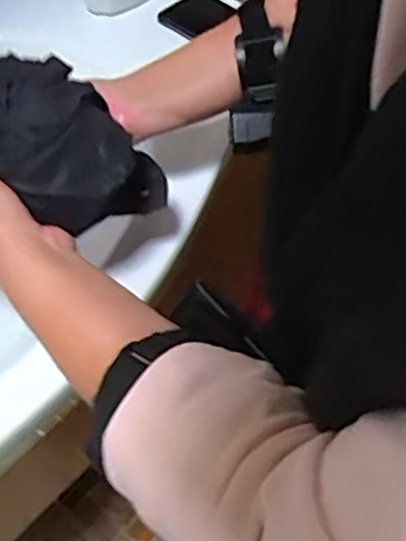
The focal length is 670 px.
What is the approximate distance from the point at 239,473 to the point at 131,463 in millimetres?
52

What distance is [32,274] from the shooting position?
38.9 cm

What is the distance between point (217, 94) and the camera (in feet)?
1.694

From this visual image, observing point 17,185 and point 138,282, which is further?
point 138,282

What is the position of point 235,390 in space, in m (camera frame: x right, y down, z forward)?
(0.015, 0.055, 0.321)

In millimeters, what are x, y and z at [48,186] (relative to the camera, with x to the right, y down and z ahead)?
(-103, -56, 434)

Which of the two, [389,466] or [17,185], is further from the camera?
[17,185]

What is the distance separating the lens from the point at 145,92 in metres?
0.534

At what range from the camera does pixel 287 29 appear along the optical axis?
1.579ft

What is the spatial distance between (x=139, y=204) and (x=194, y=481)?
0.278 m

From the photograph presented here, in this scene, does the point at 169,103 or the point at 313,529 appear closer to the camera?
the point at 313,529

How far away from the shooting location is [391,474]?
7.86 inches

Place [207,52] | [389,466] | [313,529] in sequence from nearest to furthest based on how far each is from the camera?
[389,466] → [313,529] → [207,52]

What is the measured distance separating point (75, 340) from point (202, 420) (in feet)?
0.316

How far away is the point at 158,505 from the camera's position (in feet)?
0.973

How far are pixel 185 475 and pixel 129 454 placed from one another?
0.100ft

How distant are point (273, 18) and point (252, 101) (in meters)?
0.062

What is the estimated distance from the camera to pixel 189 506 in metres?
0.286

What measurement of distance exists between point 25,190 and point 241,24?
0.207m

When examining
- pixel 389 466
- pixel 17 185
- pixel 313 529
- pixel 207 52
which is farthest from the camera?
pixel 207 52

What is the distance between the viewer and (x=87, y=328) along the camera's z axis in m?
0.367

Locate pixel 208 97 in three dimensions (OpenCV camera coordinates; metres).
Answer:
(0.004, -0.137, 0.519)

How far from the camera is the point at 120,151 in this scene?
17.98 inches
